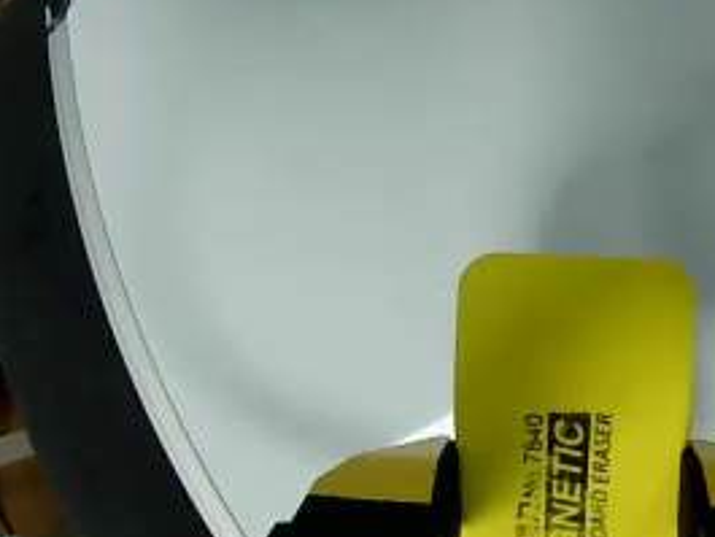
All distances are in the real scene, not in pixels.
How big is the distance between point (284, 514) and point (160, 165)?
14.6 cm

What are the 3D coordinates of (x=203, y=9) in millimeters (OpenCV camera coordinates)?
(-74, -104, 223)

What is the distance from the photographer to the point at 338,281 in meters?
0.199

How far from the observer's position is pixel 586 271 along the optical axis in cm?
9.6

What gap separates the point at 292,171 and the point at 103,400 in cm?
15.1

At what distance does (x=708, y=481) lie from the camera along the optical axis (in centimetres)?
7.4

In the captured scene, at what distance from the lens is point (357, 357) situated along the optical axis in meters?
0.198

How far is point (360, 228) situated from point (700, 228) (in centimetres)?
11.2

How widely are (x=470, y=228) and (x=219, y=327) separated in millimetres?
107

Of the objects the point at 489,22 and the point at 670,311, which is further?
the point at 489,22

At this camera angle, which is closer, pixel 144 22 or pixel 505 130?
pixel 505 130

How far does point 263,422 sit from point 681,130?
0.183 metres

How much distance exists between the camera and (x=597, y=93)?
162 millimetres

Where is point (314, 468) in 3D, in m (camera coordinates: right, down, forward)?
(-0.021, 0.074, 0.208)

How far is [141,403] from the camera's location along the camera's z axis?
24.2cm

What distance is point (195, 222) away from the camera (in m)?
0.223

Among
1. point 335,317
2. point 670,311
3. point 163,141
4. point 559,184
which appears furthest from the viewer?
point 163,141

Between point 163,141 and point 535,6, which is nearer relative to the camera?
point 535,6

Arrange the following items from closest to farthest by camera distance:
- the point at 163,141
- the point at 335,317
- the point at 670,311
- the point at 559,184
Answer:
1. the point at 670,311
2. the point at 559,184
3. the point at 335,317
4. the point at 163,141

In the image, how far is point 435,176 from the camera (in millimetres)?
184

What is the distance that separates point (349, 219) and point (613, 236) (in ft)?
0.290

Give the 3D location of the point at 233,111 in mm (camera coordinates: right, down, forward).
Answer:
(-51, -58, 215)

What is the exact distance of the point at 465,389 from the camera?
102 mm
